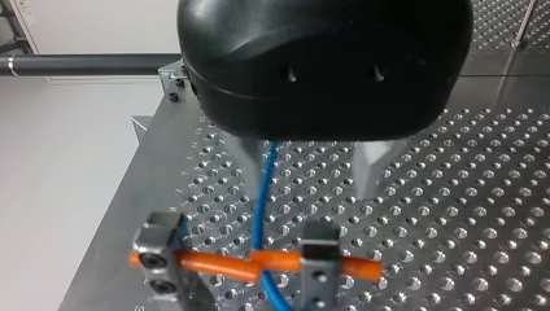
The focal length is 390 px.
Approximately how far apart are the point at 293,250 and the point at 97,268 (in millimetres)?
127

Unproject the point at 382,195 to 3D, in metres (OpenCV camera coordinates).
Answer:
(0.078, 0.023, 0.297)

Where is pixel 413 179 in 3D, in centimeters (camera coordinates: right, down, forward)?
(10.6, 1.2, 30.9)

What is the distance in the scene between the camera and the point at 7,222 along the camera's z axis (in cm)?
120.2

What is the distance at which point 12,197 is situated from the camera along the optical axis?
128.6 centimetres

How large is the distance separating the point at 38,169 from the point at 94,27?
64.9cm

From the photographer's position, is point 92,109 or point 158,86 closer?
point 92,109

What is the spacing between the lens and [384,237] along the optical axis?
0.267 meters

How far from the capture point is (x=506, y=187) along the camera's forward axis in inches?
11.80

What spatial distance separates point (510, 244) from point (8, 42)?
233.1cm

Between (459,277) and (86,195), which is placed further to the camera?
(86,195)

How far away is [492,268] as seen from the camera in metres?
0.247

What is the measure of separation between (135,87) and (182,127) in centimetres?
155.7

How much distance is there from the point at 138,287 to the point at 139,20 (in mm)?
1610

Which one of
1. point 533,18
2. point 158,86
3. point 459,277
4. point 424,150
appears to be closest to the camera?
point 459,277

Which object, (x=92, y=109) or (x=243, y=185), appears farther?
(x=92, y=109)

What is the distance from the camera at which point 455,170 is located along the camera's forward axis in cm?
31.6

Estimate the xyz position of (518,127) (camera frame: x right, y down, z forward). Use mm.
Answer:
(216, -33, 357)

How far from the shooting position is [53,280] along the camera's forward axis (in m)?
1.039

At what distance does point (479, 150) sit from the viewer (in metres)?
0.334

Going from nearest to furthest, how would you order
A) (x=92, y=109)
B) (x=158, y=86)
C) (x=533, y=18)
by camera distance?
(x=533, y=18) < (x=92, y=109) < (x=158, y=86)

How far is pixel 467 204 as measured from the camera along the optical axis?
28.8cm

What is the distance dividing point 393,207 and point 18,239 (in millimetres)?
1216
